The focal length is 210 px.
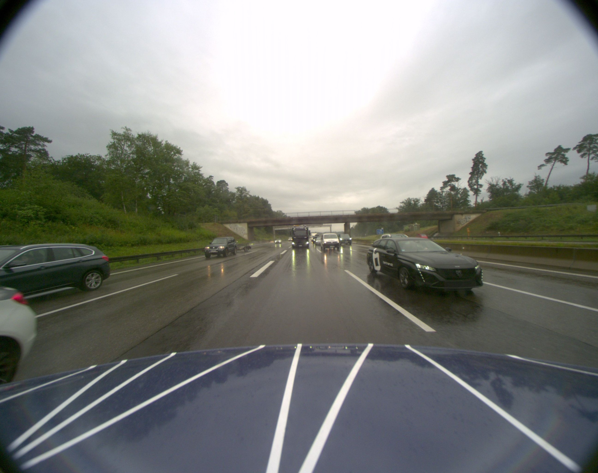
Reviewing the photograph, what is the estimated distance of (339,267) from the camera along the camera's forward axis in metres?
11.2

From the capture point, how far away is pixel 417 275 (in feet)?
18.5

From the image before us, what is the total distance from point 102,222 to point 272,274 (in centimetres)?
1836

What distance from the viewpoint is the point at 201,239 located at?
2984 cm

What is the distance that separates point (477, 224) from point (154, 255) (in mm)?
57518

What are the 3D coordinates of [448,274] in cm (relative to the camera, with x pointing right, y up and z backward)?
(391, -94, -554)

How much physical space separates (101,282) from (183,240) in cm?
1951

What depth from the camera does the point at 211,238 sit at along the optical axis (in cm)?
3278

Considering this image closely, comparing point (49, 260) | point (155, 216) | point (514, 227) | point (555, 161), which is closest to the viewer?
point (49, 260)

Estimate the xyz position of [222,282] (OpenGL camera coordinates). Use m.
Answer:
(-3.03, -1.69, -8.20)

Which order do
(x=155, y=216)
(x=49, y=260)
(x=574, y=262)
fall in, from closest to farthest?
(x=49, y=260)
(x=574, y=262)
(x=155, y=216)

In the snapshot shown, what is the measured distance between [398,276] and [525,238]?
39227mm

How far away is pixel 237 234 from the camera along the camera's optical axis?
47454 millimetres

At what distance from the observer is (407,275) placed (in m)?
5.79

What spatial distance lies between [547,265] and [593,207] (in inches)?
1478

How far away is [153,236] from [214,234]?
457 inches

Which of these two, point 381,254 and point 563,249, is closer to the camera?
point 381,254

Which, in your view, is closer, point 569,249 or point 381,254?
point 381,254

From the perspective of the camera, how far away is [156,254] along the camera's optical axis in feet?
53.1

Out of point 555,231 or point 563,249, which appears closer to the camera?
point 563,249

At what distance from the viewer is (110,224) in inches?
736

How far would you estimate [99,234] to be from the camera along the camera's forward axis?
16229 millimetres

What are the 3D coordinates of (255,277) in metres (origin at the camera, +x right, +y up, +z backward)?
(-1.90, -1.65, -8.86)
